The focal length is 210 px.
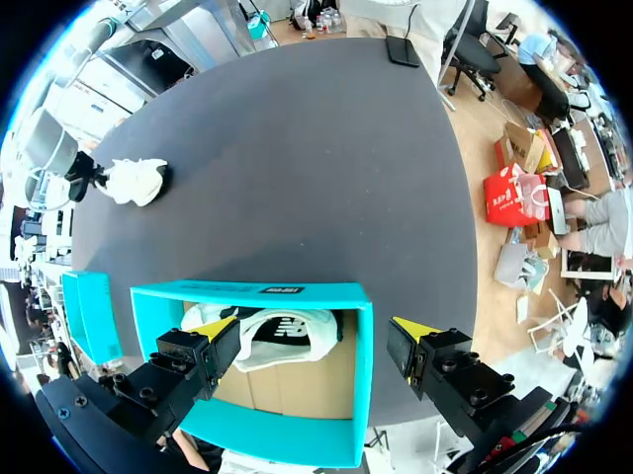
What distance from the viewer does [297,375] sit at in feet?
1.079

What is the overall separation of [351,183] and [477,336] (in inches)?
52.69

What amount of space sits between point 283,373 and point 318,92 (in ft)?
1.884

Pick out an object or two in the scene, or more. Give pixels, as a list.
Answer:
- teal shoebox [258, 290]

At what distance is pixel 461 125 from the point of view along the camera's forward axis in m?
1.024

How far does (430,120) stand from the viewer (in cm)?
33.2

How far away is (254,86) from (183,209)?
1.118ft

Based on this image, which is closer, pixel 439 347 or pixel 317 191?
pixel 439 347

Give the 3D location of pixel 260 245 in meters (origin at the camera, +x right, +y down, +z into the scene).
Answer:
(-0.095, 0.007, 0.360)

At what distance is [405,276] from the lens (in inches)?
12.72

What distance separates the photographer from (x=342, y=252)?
1.116 feet

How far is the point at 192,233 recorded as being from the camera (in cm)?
38.3

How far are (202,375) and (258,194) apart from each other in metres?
0.342

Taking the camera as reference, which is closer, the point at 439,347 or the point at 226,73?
the point at 439,347

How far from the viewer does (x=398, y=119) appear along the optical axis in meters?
0.341

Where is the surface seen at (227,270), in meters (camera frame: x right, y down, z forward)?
(-0.162, 0.053, 0.366)

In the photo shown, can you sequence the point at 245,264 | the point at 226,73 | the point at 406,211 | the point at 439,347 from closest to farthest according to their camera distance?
the point at 439,347
the point at 406,211
the point at 245,264
the point at 226,73

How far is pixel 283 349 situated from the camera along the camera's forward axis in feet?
0.906
